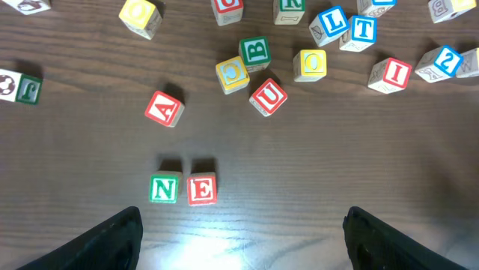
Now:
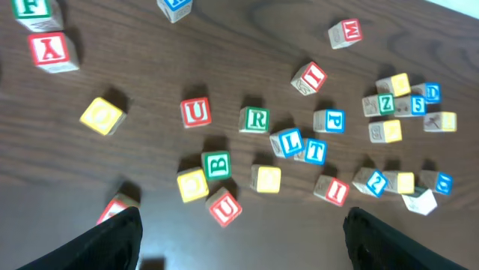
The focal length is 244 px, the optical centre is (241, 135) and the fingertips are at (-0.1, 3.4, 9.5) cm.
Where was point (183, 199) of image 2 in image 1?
[225, 88]
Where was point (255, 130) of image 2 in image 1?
[291, 13]
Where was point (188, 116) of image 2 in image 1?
[219, 3]
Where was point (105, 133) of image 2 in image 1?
[142, 28]
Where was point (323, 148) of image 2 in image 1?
[373, 25]
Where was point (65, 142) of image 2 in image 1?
[111, 50]
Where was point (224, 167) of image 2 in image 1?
[262, 52]
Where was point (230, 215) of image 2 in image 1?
[275, 102]
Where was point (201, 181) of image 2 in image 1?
[240, 68]
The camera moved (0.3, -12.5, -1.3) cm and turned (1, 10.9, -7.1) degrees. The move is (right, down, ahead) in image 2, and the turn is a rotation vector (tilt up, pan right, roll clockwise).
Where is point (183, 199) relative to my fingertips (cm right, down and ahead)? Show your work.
Match in image 1: (225, 88)
Lens distortion: small
With the camera's turn undone = (225, 88) rotated by (-1, -10.9, 7.1) degrees = (183, 87)
Shift in y = 87 − 199 = -112 px
Pixels from centre = 87 − 135 = -48 px
Depth = (focal length × move down − pixels from centre × move ahead) / shift = (244 × (-12.5) − (-48) × (-1.3)) / (-112) = (-3050 − 62.4) / (-112) = -3112.4 / (-112) = 27.8 cm
Right of the camera = (x − centre x) × depth / focal length = (183 − 241) × 27.8 / 244 = -6.6 cm
Down from the camera = (y − centre y) × depth / focal length = (199 − 135) × 27.8 / 244 = 7.3 cm
From the fingertips = (right, down, depth) − fingertips = (-6.6, 7.3, 27.8) − (-0.1, 3.4, 9.5) = (-6.5, 3.9, 18.3) cm
If I closed now, would that point be between the fingertips? no
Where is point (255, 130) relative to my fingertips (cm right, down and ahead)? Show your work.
Match in image 1: (291, 13)
Lens distortion: small
With the camera's turn undone = (291, 13) rotated by (-1, -10.9, 7.1) degrees = (258, 25)
Shift in y = 25 − 130 = -105 px
Pixels from centre = 25 − 135 = -110 px
Depth = (focal length × move down − pixels from centre × move ahead) / shift = (244 × (-12.5) − (-110) × (-1.3)) / (-105) = (-3050 − 143) / (-105) = -3193 / (-105) = 30.4 cm
Right of the camera = (x − centre x) × depth / focal length = (255 − 241) × 30.4 / 244 = 1.7 cm
Down from the camera = (y − centre y) × depth / focal length = (130 − 135) × 30.4 / 244 = -0.6 cm
From the fingertips = (right, down, depth) − fingertips = (1.7, -0.6, 30.4) − (-0.1, 3.4, 9.5) = (1.8, -4.0, 20.9) cm
If I closed now, would that point be between the fingertips? no
